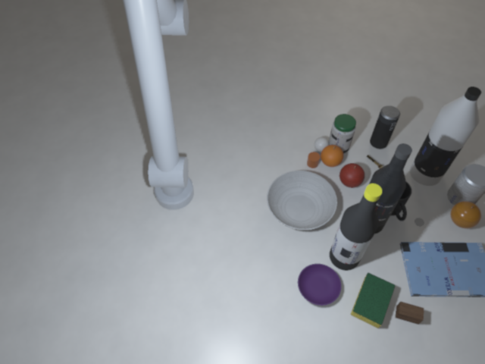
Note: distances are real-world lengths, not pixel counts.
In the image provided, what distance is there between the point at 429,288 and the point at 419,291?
26 mm

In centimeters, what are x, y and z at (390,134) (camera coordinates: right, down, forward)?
(42.0, -13.4, 117.0)

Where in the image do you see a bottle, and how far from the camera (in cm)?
[355,230], 85.7 cm

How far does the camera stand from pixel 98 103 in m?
1.352

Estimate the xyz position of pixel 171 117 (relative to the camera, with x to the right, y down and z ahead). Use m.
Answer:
(-0.161, -0.145, 0.939)

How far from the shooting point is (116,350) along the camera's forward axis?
3.004 ft

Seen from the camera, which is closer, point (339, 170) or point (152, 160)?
point (152, 160)

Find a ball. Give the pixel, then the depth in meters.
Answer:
(320, 143), 1.189 meters

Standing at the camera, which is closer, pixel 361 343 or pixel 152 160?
pixel 361 343

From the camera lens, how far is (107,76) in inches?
56.15

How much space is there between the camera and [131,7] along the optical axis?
0.754 meters

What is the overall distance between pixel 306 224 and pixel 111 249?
0.505 metres

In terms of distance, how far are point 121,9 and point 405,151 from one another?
4.290 ft

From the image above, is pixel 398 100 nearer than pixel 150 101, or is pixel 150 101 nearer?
pixel 150 101

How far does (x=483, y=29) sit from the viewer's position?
1533mm

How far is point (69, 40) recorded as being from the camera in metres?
1.541

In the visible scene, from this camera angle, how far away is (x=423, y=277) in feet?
3.232

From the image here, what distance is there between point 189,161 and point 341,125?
1.452 feet

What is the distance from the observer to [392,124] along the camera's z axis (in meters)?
1.131
